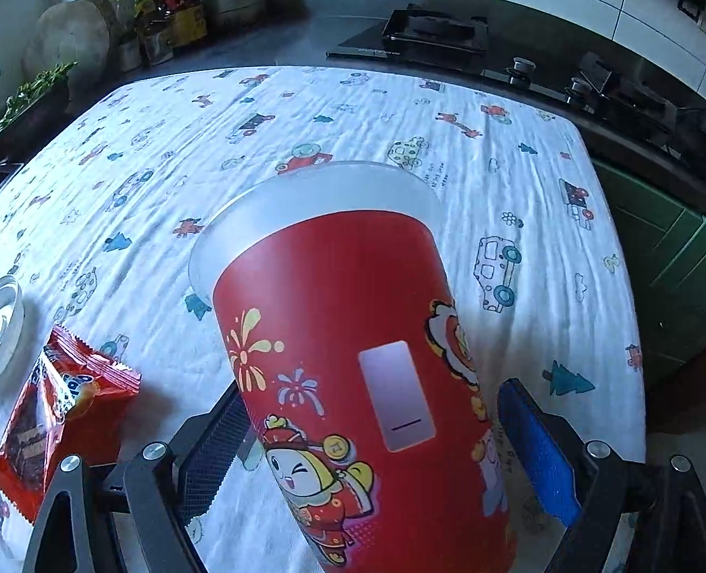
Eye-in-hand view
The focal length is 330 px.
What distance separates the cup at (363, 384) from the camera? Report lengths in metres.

The depth is 0.070 metres.

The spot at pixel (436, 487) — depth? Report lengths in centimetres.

6.4 centimetres, roughly.

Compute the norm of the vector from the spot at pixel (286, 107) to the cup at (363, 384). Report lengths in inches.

They're about 12.0 inches apart.

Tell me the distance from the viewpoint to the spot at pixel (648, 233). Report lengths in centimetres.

Approximately 40.1 centimetres.

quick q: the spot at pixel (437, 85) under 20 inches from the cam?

yep

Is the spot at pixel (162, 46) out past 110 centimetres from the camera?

nope

